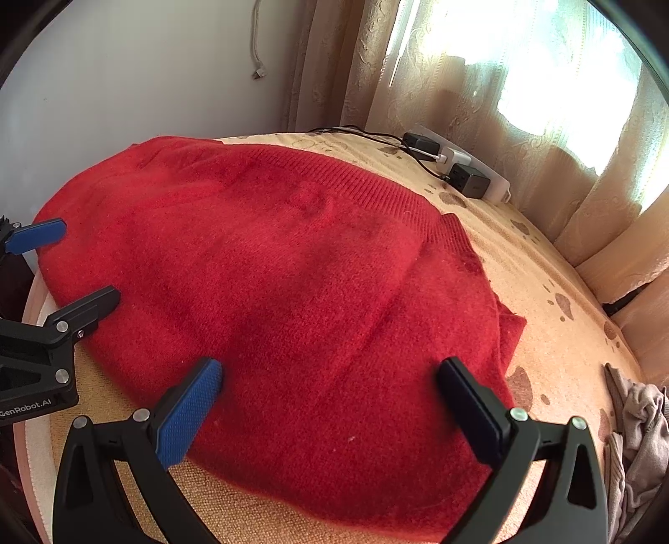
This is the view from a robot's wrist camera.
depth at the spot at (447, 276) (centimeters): 15.6
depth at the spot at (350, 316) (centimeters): 11.1
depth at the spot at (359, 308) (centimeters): 11.5
